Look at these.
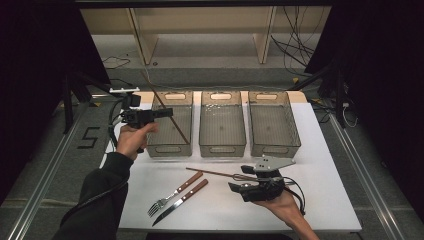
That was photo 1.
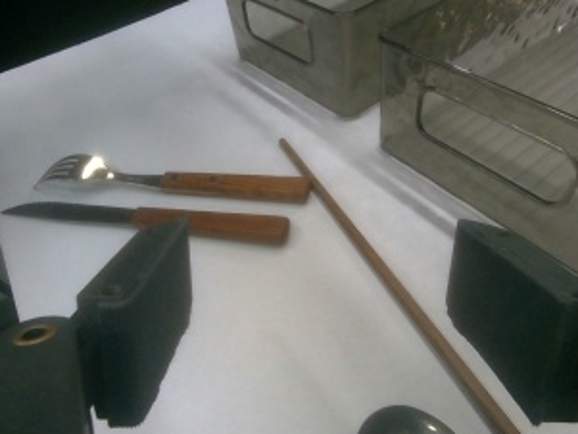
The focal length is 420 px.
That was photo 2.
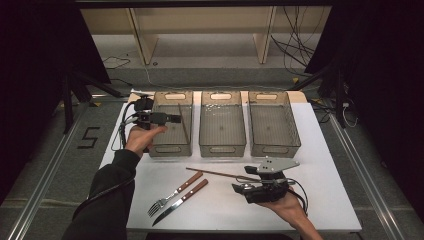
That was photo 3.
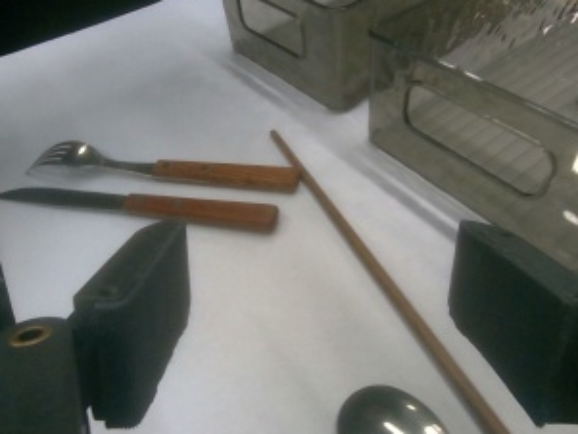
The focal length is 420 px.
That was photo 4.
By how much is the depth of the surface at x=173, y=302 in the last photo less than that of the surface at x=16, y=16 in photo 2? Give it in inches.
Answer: 36.9 inches.
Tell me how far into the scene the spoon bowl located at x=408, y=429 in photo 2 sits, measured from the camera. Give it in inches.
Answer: 6.5 inches.
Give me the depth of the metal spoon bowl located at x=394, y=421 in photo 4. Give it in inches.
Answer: 6.7 inches.
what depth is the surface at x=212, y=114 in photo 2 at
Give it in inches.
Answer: 12.9 inches.
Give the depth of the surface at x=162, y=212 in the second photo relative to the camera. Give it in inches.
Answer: 9.9 inches.
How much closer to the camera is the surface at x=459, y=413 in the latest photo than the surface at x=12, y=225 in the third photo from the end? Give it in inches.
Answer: 4.1 inches.
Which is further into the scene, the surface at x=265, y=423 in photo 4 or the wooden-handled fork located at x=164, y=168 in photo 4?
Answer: The wooden-handled fork located at x=164, y=168 in photo 4.
